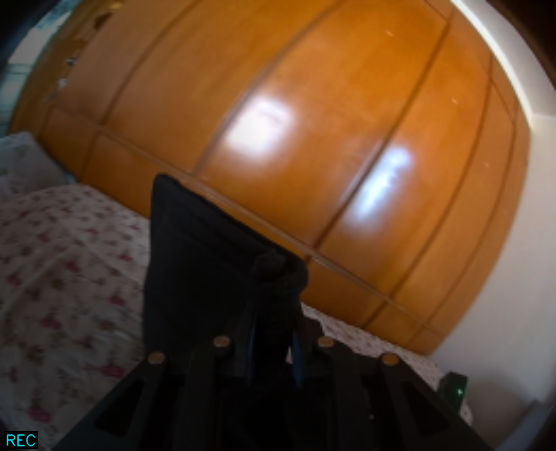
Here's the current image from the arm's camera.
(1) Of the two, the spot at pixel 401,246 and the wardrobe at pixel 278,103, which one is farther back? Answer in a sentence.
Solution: Ranking the spot at pixel 401,246 and the wardrobe at pixel 278,103 by depth, the farther comes out as the spot at pixel 401,246.
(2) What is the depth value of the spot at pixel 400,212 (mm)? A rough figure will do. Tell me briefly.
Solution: The spot at pixel 400,212 sits 607 mm from the camera.
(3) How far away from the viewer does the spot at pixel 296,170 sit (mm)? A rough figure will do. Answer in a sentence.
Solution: From the lens, the spot at pixel 296,170 is about 542 mm away.
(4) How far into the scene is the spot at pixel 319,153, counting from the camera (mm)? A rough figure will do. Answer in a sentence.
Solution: From the lens, the spot at pixel 319,153 is about 529 mm away.
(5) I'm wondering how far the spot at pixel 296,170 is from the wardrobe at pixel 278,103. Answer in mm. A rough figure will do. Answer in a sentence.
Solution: The real-world distance between the wardrobe at pixel 278,103 and the spot at pixel 296,170 is approximately 191 mm.
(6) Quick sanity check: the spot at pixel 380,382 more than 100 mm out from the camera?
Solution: Nope
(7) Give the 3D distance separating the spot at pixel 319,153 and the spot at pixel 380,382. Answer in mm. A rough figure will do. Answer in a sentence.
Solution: The distance separating the spot at pixel 319,153 and the spot at pixel 380,382 is roughly 559 mm.
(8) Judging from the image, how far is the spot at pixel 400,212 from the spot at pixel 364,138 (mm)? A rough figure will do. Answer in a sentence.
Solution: The spot at pixel 400,212 and the spot at pixel 364,138 are 265 mm apart.
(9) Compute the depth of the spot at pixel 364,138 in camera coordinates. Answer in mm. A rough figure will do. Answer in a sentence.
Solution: The estimated depth of the spot at pixel 364,138 from the camera is 521 mm.
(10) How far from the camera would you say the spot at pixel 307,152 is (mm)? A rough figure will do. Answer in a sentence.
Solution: The distance from the camera to the spot at pixel 307,152 is 526 mm.
